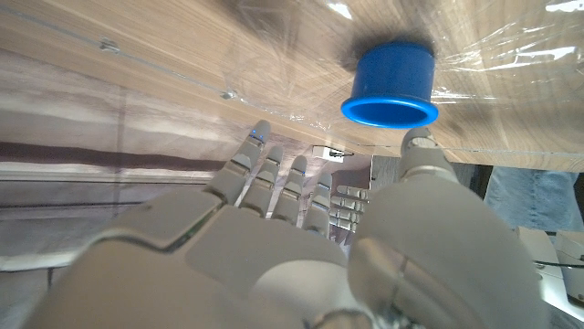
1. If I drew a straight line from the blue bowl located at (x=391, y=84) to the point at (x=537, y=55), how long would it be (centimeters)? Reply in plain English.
Measured point to point, the blue bowl located at (x=391, y=84) and the point at (x=537, y=55) are 10.2 centimetres apart.
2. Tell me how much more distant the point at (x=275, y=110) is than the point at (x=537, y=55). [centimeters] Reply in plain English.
The range offset of the point at (x=275, y=110) beyond the point at (x=537, y=55) is 29.1 centimetres.
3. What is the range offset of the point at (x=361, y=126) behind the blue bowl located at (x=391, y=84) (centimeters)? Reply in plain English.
The extra depth of the point at (x=361, y=126) over the blue bowl located at (x=391, y=84) is 27.6 centimetres.
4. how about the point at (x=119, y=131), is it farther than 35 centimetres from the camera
Yes.
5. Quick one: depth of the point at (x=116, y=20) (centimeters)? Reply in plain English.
In camera coordinates, the point at (x=116, y=20) has a depth of 20.8 centimetres.
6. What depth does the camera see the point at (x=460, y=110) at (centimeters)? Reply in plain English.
Seen from the camera, the point at (x=460, y=110) lies at a depth of 26.3 centimetres.
